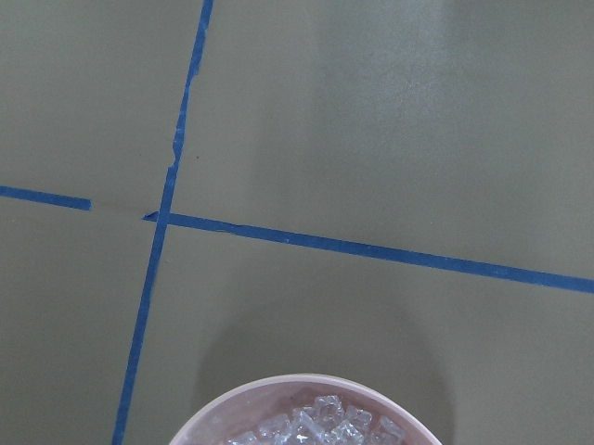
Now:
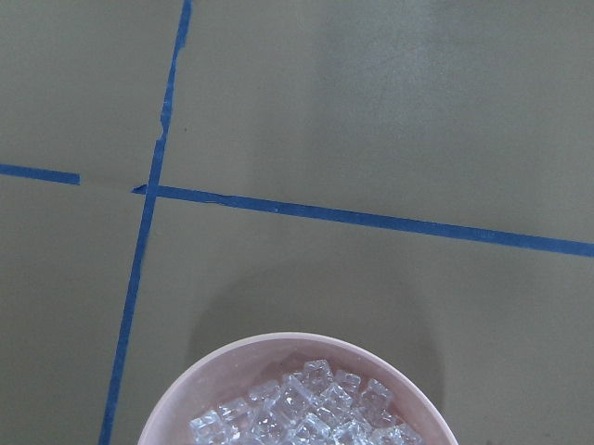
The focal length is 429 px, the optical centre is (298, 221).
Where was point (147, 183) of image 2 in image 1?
[158, 210]
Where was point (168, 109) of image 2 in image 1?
[180, 137]
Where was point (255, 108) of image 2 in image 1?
[268, 137]
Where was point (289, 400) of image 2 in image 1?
[300, 437]
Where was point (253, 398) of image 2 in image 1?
[263, 433]
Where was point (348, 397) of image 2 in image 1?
[359, 435]
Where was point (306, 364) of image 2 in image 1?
[317, 399]
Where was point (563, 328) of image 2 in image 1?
[576, 367]
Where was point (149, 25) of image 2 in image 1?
[163, 52]
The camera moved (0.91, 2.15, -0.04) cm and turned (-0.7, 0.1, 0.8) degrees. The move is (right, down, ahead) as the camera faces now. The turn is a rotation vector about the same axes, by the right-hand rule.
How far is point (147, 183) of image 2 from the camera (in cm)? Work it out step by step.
Same point in image 1: (158, 210)
Lens distortion: small
With the camera's turn undone = (158, 210) rotated by (0.7, -0.1, -0.8) degrees = (157, 207)
Disparity in y = 207 - 183 = 24 px
Pixels from centre = 207 - 221 = -14 px
Depth = (focal length * move down - pixels from centre * move ahead) / disparity = (429 * 2.15 - (-14) * (-0.04)) / 24 = (922.35 - 0.56) / 24 = 921.79 / 24 = 38.4 cm
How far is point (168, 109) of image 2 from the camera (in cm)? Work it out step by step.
Same point in image 1: (180, 137)
Lens distortion: small
With the camera's turn undone = (180, 137) rotated by (0.7, -0.1, -0.8) degrees = (178, 133)
Disparity in y = 133 - 109 = 24 px
Pixels from centre = 133 - 221 = -88 px
Depth = (focal length * move down - pixels from centre * move ahead) / disparity = (429 * 2.15 - (-88) * (-0.04)) / 24 = (922.35 - 3.52) / 24 = 918.83 / 24 = 38.3 cm
